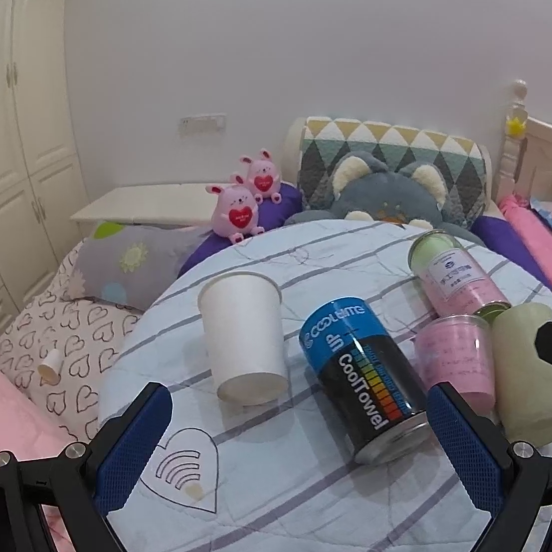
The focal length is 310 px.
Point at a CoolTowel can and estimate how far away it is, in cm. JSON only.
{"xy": [361, 385], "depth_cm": 17.8}
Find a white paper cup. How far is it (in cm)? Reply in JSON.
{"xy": [247, 340], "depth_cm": 20.8}
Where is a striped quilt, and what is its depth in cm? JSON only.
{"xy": [304, 507], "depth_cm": 16.2}
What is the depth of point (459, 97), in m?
0.853
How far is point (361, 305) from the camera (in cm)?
22.8
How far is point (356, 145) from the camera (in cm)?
93.8
